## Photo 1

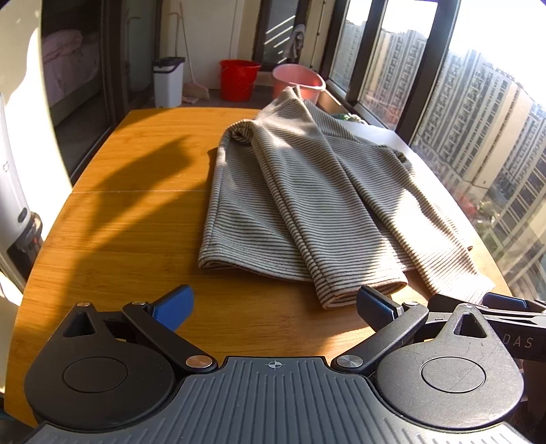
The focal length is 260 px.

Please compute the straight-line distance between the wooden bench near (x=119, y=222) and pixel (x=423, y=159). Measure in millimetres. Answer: They're about 1297 millimetres apart.
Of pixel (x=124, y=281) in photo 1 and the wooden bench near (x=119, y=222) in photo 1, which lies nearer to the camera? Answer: Pixel (x=124, y=281) in photo 1 is closest.
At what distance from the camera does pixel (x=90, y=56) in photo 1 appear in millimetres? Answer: 1364 millimetres, roughly.
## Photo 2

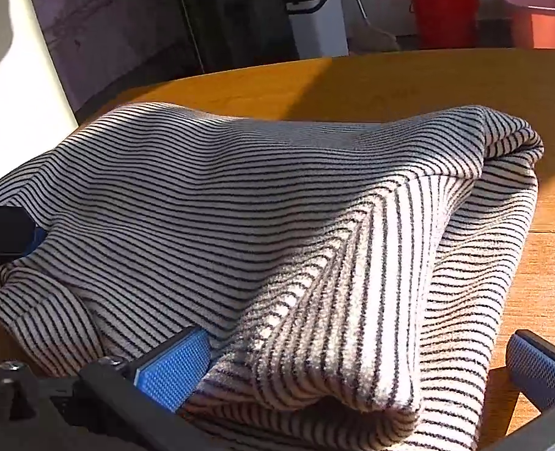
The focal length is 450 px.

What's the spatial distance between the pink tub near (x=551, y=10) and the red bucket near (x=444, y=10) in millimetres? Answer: 526 millimetres
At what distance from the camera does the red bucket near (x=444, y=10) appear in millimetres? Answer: It's 1734 millimetres away.
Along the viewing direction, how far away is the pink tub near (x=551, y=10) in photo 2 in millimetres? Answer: I'd say 1306 millimetres.
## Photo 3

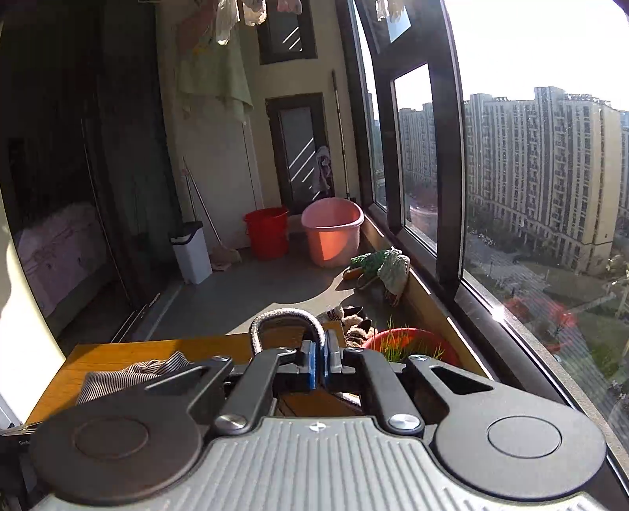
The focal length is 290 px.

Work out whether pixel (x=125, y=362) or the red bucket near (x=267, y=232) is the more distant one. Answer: My answer is the red bucket near (x=267, y=232).
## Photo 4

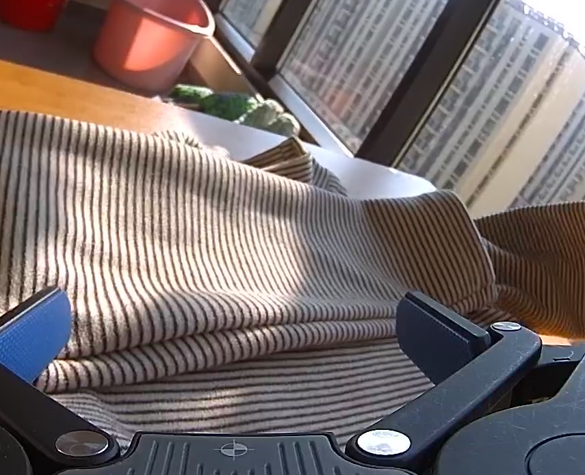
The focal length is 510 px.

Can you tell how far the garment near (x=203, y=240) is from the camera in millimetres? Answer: Around 222 millimetres.
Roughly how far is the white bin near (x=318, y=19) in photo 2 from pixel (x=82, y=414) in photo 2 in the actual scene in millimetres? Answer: About 1913 millimetres.
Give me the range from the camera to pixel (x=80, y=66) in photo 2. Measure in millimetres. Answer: The camera is 1703 millimetres from pixel (x=80, y=66) in photo 2.
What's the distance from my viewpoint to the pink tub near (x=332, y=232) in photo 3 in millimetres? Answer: Estimated at 1819 millimetres.
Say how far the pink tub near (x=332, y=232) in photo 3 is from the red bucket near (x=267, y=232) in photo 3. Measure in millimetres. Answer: Somewhere around 521 millimetres.
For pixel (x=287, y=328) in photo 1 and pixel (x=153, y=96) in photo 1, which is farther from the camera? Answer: Pixel (x=153, y=96) in photo 1 sits farther back.
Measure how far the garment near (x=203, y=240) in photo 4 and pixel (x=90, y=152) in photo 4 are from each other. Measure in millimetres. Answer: About 62 millimetres.
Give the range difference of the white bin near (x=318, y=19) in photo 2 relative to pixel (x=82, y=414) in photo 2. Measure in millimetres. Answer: 1680 millimetres, approximately.
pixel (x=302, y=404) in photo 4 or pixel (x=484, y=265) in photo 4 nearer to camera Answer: Pixel (x=302, y=404) in photo 4 is the nearer one.
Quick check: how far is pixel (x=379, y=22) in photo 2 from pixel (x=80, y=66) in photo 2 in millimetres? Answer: The distance is about 1465 millimetres.
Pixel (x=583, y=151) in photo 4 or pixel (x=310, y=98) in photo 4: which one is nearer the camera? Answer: Pretty sure it's pixel (x=583, y=151) in photo 4.
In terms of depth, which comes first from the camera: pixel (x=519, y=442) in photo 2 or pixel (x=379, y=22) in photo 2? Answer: Going with pixel (x=519, y=442) in photo 2.
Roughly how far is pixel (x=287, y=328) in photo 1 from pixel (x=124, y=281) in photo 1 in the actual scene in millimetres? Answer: Roughly 148 millimetres in a straight line.
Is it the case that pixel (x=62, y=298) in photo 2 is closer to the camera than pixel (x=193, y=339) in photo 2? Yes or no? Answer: No
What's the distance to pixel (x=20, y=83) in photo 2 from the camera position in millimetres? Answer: The camera is 802 millimetres from pixel (x=20, y=83) in photo 2.
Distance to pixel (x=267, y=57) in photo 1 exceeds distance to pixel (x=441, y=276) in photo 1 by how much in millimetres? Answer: 1771 millimetres more distance.
